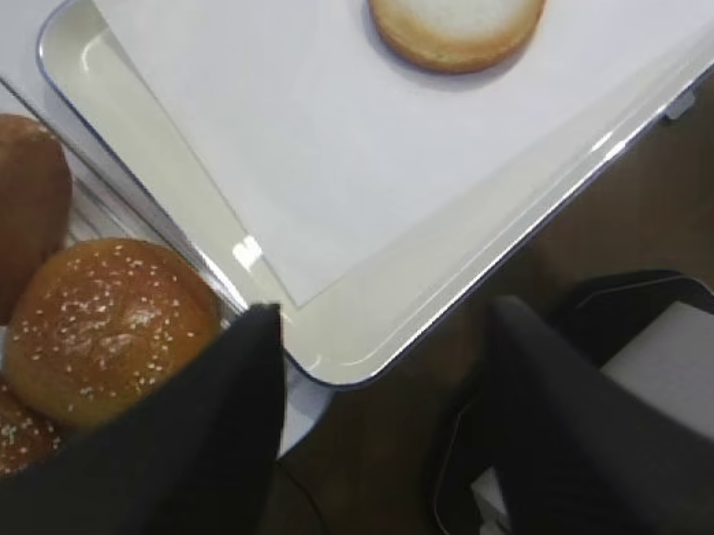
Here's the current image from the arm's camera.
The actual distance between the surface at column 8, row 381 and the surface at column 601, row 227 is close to 104.0 cm.
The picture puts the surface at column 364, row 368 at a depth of 32.4 cm.
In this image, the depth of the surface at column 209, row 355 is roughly 9.8 cm.
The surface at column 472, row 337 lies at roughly 115.2 cm from the camera.
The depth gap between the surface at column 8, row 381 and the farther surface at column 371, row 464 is 83.3 cm.
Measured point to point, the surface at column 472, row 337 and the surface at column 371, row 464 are 26.9 cm apart.
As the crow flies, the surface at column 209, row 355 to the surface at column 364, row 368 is 22.9 cm.
